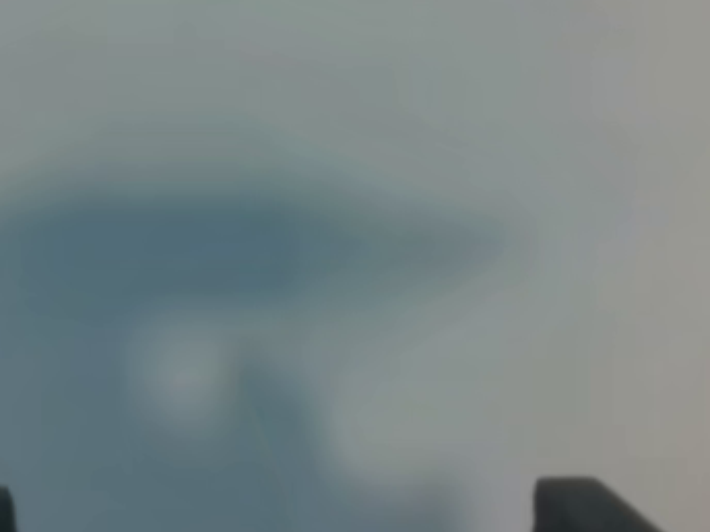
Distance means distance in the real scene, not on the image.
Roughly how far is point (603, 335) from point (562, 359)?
0.014 metres

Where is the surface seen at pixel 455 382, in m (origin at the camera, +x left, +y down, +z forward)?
(-0.026, 0.031, 0.339)

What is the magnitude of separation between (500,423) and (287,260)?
0.070 meters

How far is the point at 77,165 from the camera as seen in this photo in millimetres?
341

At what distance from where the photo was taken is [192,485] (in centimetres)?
32.3

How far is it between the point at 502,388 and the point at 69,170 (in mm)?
131

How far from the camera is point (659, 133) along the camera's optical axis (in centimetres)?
36.5

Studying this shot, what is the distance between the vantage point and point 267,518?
1.062 feet

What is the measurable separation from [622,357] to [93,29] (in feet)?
0.565

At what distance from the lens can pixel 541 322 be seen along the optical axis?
13.62 inches

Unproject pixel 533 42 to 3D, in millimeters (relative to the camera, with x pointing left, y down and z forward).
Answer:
(-52, -65, 368)

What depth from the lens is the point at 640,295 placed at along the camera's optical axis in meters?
0.352

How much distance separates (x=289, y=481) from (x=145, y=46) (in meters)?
0.129

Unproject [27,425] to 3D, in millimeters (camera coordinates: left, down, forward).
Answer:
(84, 41, 322)

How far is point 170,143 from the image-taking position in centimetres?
34.7

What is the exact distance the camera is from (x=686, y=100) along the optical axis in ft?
1.210

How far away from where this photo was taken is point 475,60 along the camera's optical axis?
1.197ft
